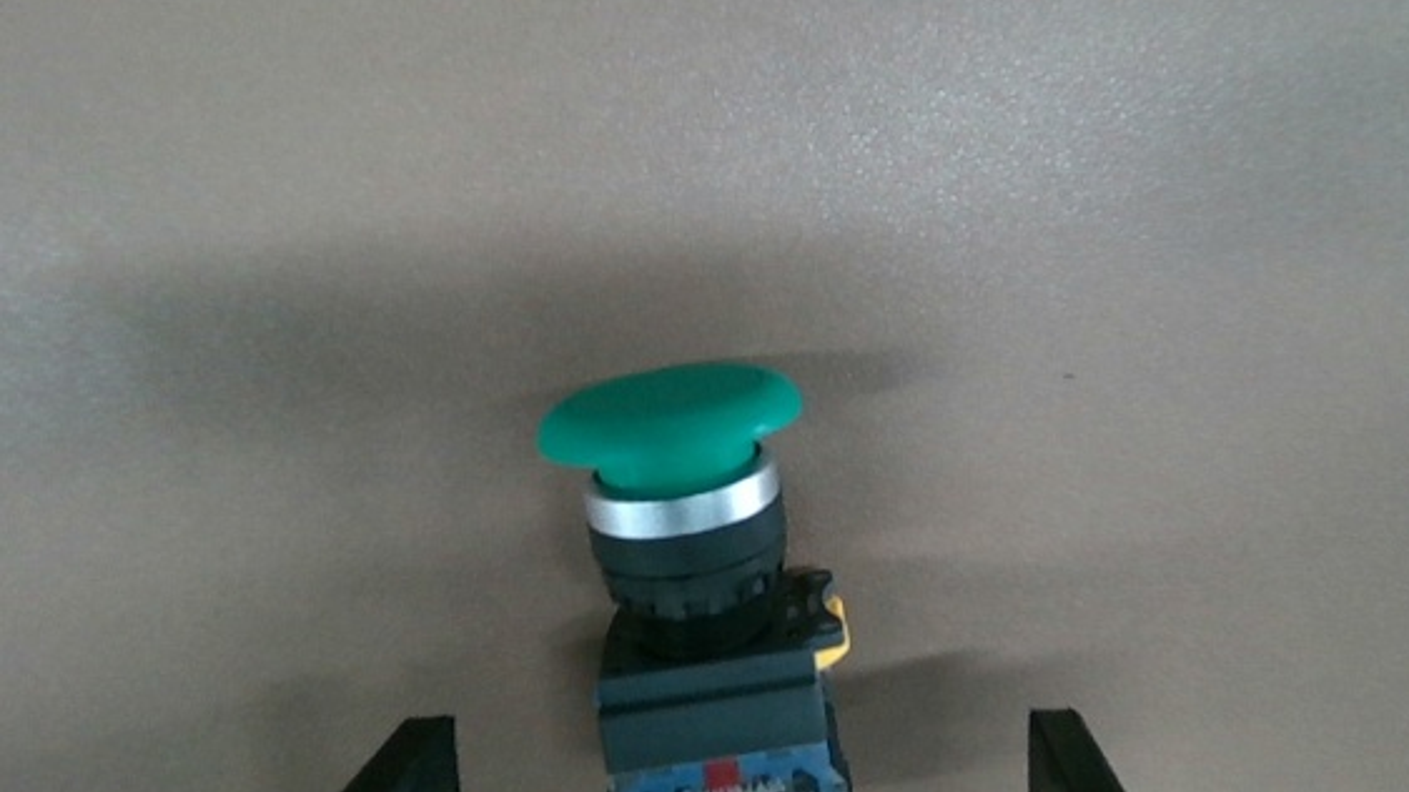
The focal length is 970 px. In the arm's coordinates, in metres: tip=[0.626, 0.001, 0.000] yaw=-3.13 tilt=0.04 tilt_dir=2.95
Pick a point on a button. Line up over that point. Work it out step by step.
Button: pixel (705, 627)
Where the gripper would land: (744, 730)
Offset right in the image ≈ -0.005 m
Offset up in the image ≈ 0.026 m
Image right, in the arm's axes = (cos(yaw), sin(yaw)) = (cos(-3.13), sin(-3.13)) = (-1.000, -0.012)
Image up, in the arm's axes = (-sin(yaw), cos(yaw)) = (0.012, -1.000)
Move = offset right · image right + offset up · image up = -0.005 · (-1.000, -0.012) + 0.026 · (0.012, -1.000) = (0.005, -0.026) m
New position = tip + move = (0.626, 0.001) + (0.005, -0.026) = (0.631, -0.025) m
Distance to move = √(0.005² + (-0.026)²) = 0.026 m
Lined up before the move (within 0.02 m)? 0.026 ≥ 0.02, so no
